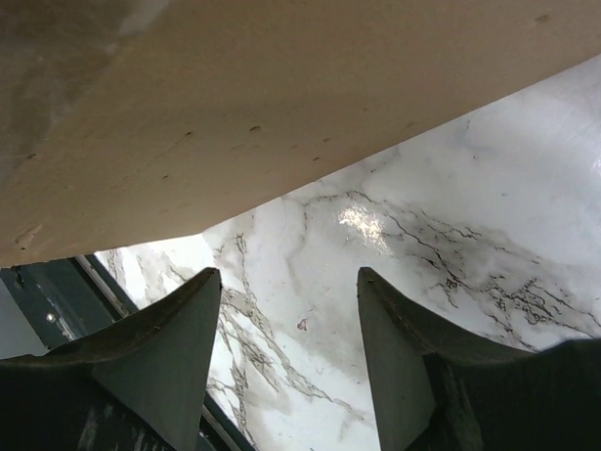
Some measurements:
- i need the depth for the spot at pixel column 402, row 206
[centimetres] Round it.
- Estimated at 20 centimetres.
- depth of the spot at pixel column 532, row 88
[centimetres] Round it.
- 16 centimetres or so.
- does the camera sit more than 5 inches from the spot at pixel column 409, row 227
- yes
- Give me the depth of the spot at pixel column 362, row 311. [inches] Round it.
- Looks like 5 inches.
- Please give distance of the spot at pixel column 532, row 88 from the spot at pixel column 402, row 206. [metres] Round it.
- About 0.08 metres apart.
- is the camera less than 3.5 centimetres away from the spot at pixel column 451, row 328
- no
